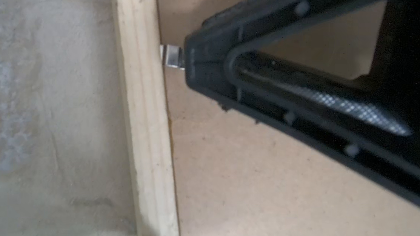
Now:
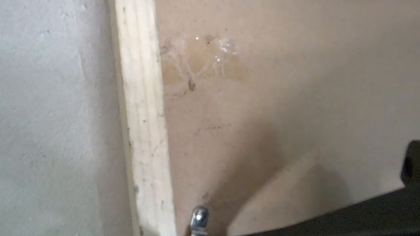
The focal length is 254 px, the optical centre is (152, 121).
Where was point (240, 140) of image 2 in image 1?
out of view
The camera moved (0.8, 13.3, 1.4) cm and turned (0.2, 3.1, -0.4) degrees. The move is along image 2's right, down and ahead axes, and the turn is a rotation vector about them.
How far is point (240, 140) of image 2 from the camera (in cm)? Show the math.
Match in image 1: out of view, so can't triangulate
Estimated depth: about 12.3 cm
